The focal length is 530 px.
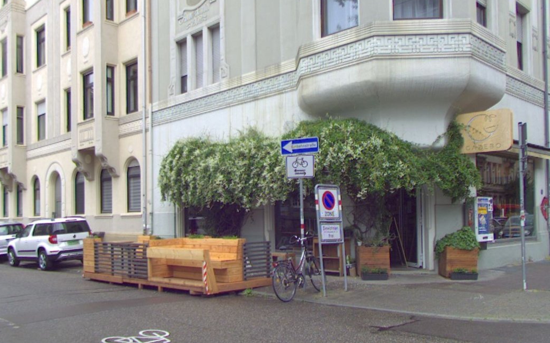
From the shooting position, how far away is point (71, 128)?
69.8ft

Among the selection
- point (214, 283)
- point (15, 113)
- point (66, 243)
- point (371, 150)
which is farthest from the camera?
point (15, 113)

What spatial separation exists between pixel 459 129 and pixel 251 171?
195 inches

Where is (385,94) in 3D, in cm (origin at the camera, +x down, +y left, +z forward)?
(-160, -236, 1199)

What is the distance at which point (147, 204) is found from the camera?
18700 mm

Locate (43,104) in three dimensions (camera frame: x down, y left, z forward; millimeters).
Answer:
(-3298, 11651, 25531)

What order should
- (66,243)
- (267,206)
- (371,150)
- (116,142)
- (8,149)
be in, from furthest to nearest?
(8,149) → (116,142) → (66,243) → (267,206) → (371,150)

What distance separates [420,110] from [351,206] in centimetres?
260

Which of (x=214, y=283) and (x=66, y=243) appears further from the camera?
(x=66, y=243)

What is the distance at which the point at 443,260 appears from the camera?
12.6 metres

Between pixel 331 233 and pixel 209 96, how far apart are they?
7.61m

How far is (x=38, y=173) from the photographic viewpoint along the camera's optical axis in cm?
2530

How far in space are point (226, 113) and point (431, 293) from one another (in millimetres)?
8354

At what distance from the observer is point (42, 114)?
86.2 feet

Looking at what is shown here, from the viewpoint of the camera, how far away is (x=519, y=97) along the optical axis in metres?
16.0

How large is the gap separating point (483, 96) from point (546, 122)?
247 inches

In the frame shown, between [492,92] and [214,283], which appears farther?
[492,92]

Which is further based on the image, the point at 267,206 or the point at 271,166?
the point at 267,206

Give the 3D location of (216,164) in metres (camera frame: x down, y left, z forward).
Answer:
(-0.17, 1.60, 14.16)

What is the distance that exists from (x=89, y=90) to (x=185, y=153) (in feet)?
26.8

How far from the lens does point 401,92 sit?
473 inches

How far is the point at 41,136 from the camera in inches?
1031

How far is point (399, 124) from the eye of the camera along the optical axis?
12483mm
